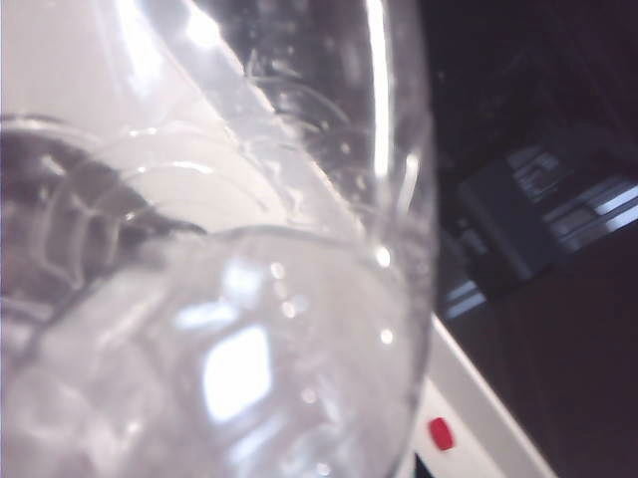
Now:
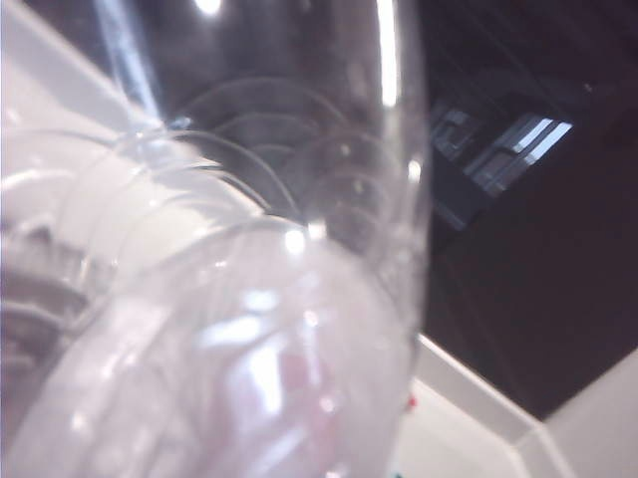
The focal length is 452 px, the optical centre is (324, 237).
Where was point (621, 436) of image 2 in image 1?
out of view
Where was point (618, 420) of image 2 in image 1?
out of view
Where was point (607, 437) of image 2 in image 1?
out of view
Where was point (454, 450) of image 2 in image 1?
out of view
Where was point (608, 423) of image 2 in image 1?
out of view
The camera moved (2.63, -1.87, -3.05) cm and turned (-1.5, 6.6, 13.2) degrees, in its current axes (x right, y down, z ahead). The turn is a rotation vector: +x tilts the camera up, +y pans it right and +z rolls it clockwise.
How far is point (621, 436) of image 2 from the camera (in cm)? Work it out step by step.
Same point in image 1: out of view, so can't triangulate
Depth by eye ≈ 58.8 cm
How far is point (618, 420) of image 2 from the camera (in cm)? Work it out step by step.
Same point in image 1: out of view, so can't triangulate
Depth by eye ≈ 60.4 cm
